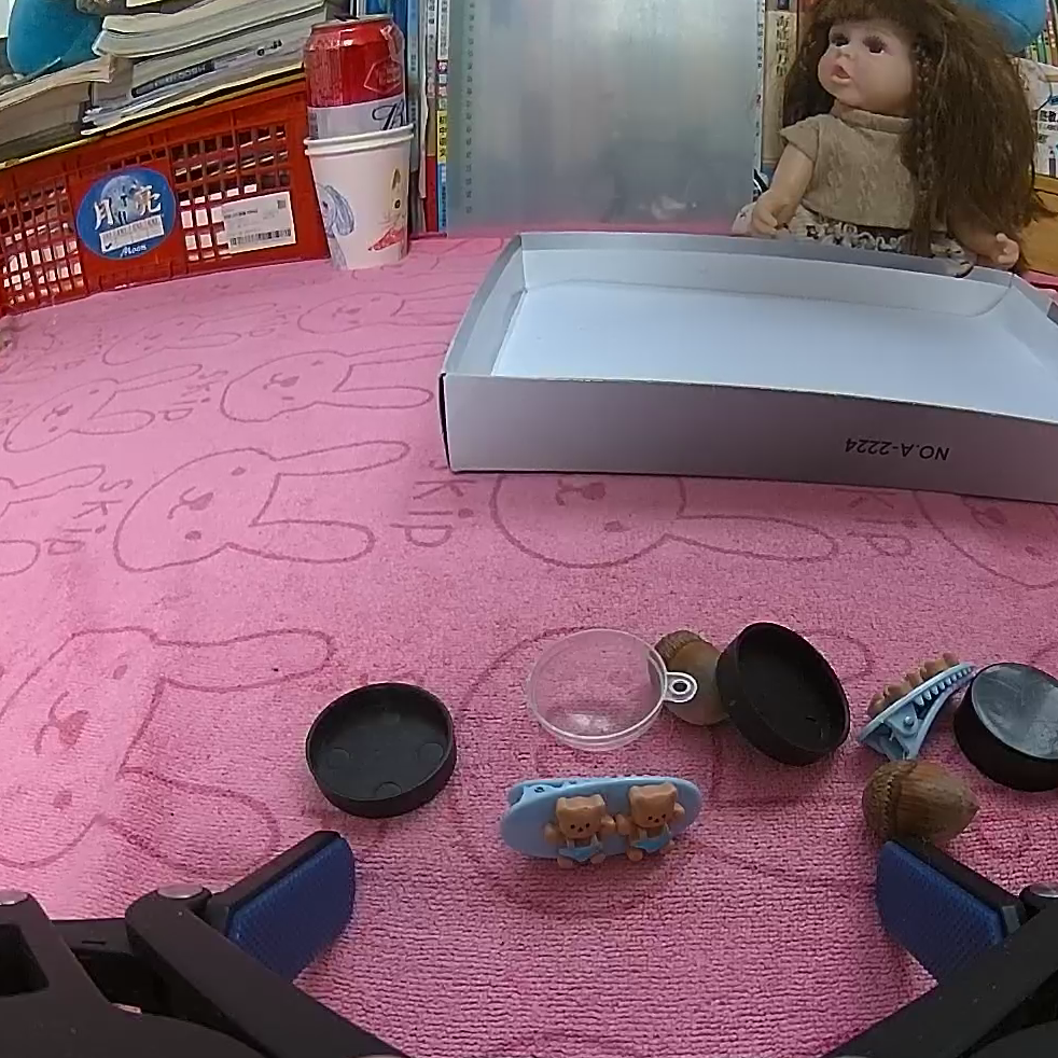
- If the blue bear clip located at [573, 823] slides left in the image, does the sideways gap between it and the dark round lid located at [383, 750] get smaller?
- Yes
- If a person described the dark round lid located at [383, 750] as being to the left of the blue bear clip located at [573, 823] here, did they get it right?
- Yes
- Someone sharing the camera's viewpoint is told to glance toward the pink rabbit-print cloth located at [191, 516]. With 12 o'clock straight ahead, should they glance nearer 3 o'clock or 9 o'clock?
- 9 o'clock
